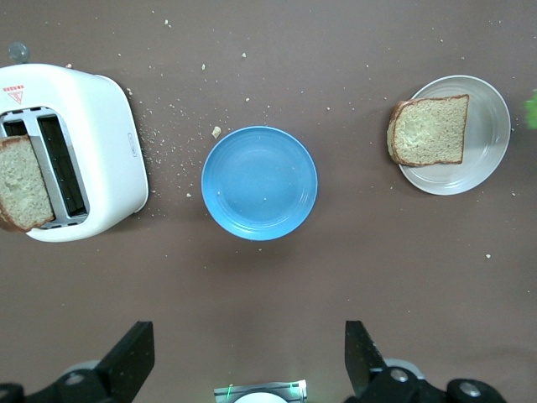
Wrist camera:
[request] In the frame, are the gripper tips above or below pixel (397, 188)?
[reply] Below.
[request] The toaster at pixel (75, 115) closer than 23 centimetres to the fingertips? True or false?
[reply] False.
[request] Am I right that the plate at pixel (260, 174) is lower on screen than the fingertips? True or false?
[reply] False.
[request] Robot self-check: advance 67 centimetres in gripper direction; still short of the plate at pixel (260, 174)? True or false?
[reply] False.
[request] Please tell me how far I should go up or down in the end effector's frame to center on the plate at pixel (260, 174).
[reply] Up: 8.0 centimetres.
